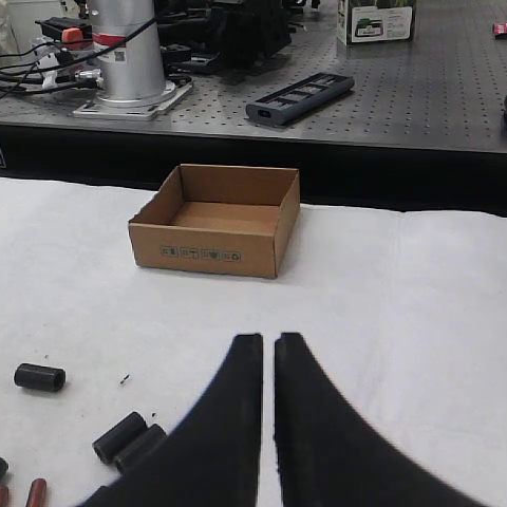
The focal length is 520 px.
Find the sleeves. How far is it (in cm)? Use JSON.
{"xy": [39, 377], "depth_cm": 39.9}
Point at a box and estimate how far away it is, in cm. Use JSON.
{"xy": [203, 254], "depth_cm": 51.2}
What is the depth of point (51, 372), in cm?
40.1
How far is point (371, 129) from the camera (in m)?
0.681
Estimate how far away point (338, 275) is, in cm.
50.8
